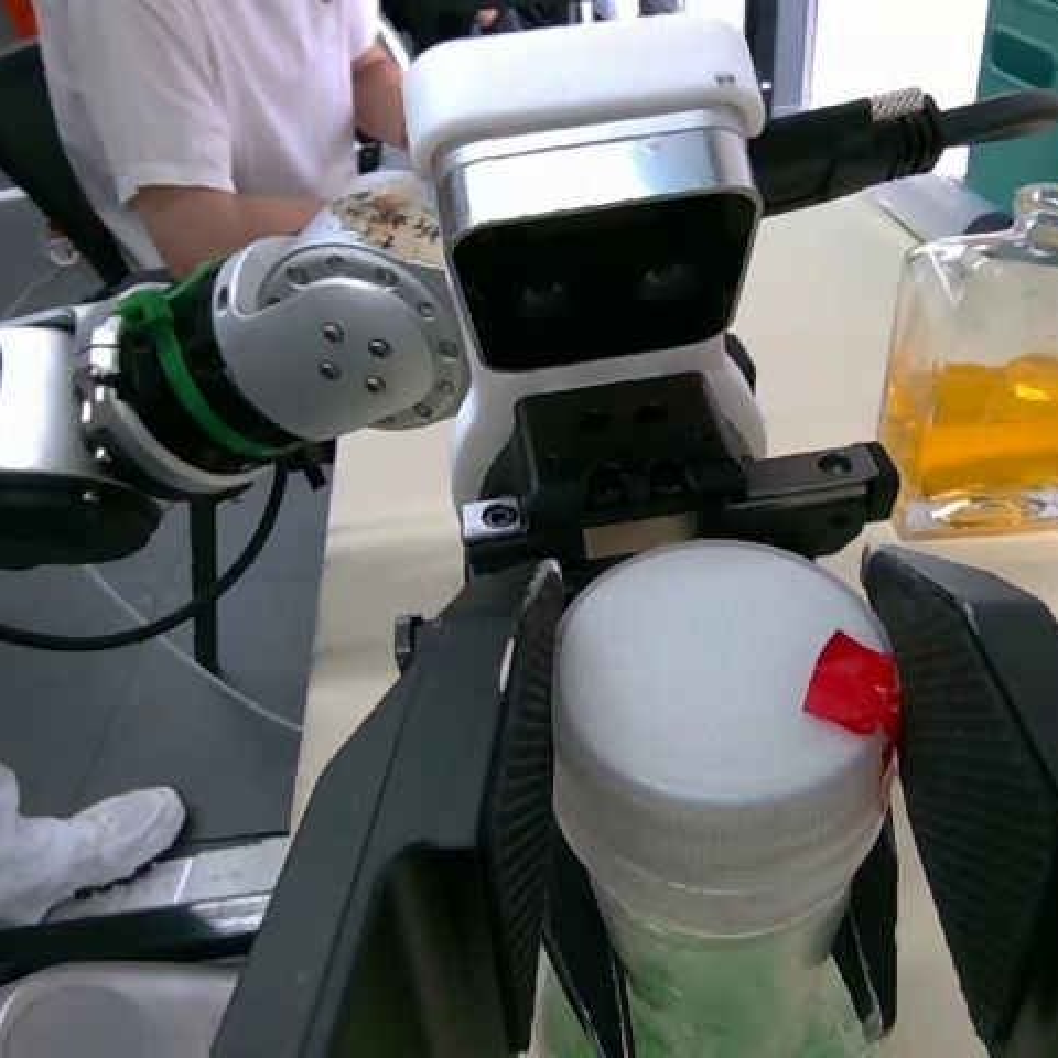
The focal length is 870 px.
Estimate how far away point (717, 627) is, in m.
0.09
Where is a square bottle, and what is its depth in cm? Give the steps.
Position in the image: (1019, 382)
Endpoints: (1004, 532), (1055, 183)
Size in the image = √((1055 - 1004)² + (532 - 183)²) = 353 px
True size ≈ 14.4 cm
Depth = focal length × true size / size in the image = 870 × 14.4 / 353 = 35.5 cm
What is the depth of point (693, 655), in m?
0.09
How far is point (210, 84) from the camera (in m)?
0.82
